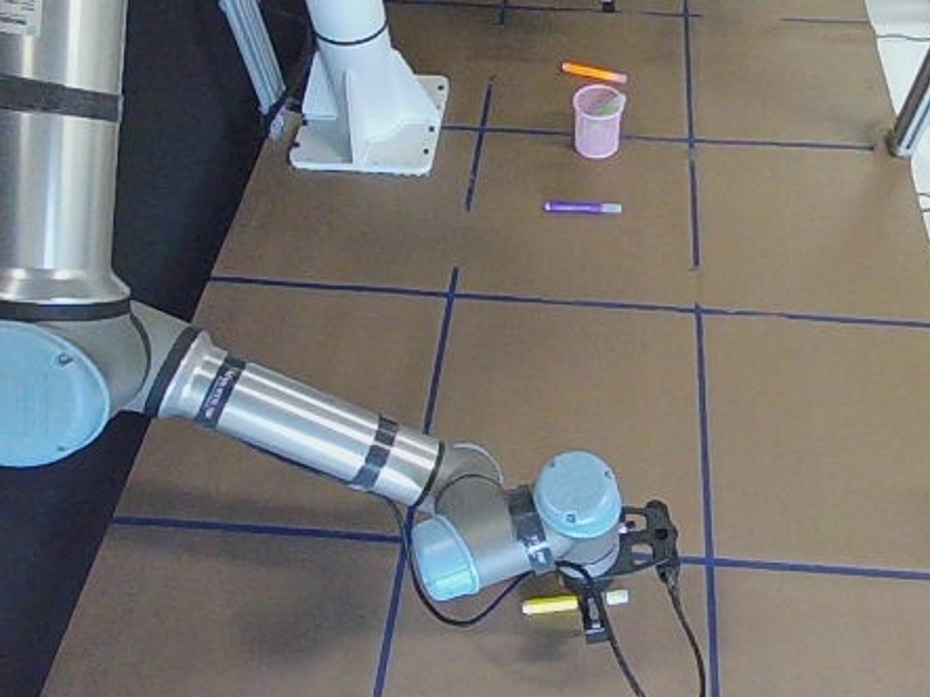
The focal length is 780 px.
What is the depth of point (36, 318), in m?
0.558
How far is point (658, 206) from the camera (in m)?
1.366
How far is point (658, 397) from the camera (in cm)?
115.0
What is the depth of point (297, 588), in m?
0.985
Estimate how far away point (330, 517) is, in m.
1.042
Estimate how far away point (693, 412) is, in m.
1.134
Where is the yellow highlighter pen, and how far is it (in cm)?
(557, 603), 97.0 cm
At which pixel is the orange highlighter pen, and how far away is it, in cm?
(611, 76), 156.9 cm
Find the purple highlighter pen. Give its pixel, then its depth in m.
(553, 204), 1.366 m
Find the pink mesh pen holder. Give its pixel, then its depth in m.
(597, 120), 1.389 m
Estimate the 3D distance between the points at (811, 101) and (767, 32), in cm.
23.2
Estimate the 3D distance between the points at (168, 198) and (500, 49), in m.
0.724
